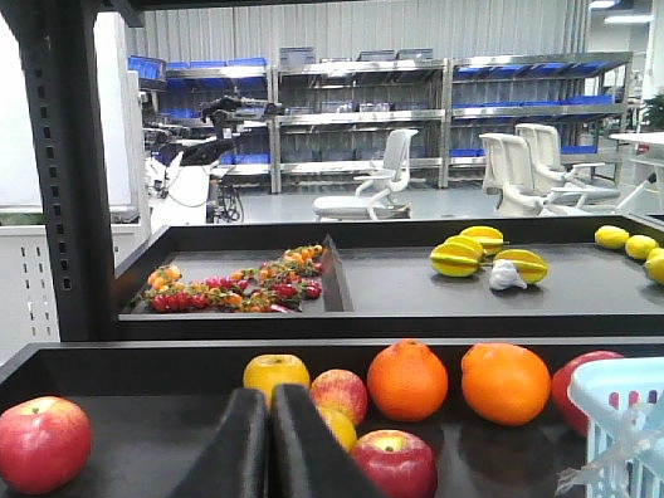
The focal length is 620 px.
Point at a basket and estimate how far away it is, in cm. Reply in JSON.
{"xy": [635, 497], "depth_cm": 43.2}
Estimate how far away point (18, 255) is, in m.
1.702
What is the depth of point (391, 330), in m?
0.895
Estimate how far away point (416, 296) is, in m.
1.218
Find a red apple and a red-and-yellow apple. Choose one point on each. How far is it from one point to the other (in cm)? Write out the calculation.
Red apple: pixel (39, 437), depth ~ 59.0 cm
Red-and-yellow apple: pixel (338, 390), depth ~ 69.8 cm
Difference across the image ~ 29.8 cm
Depth difference = 69.8 - 59.0 = 10.8 cm
Total distance = sqrt(difference across the image**2 + depth difference**2) = sqrt(29.8**2 + 10.8**2) = 31.7 cm
